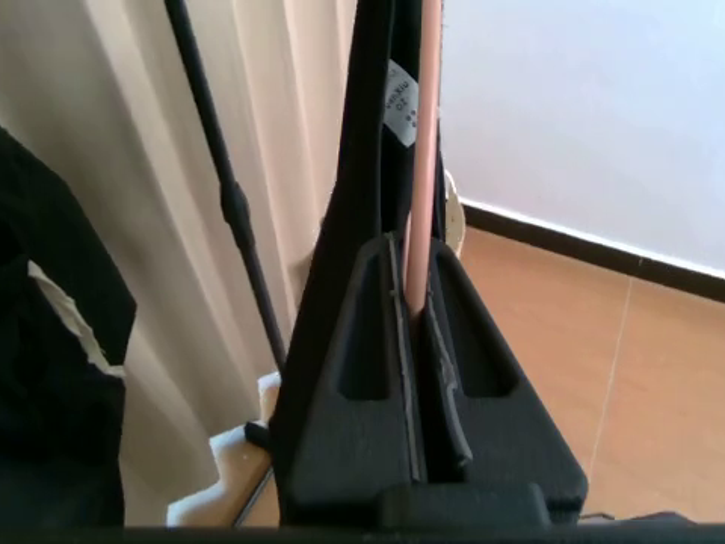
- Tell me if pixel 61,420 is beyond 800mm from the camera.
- no
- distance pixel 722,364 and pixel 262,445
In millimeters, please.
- I'd say 1277mm.
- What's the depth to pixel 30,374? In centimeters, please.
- Maybe 35.5cm.
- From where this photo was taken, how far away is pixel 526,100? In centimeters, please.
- Roughly 139.5cm from the viewpoint.
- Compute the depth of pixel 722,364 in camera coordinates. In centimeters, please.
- It's 134.2cm away.
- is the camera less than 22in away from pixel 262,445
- no
